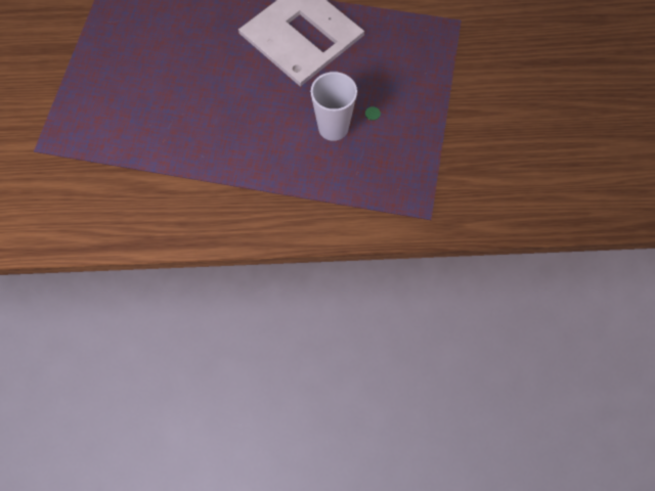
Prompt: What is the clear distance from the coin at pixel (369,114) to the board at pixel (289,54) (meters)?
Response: 0.11

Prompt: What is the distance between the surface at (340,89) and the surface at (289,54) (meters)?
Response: 0.16

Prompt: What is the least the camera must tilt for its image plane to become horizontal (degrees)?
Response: 23

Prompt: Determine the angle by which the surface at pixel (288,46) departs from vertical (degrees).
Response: 90

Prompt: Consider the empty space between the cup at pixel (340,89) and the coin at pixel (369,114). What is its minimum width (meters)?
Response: 0.03

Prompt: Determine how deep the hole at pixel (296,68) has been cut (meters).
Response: 0.01

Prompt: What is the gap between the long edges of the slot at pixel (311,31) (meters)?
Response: 0.04

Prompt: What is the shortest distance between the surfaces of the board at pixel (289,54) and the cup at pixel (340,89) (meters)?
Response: 0.07

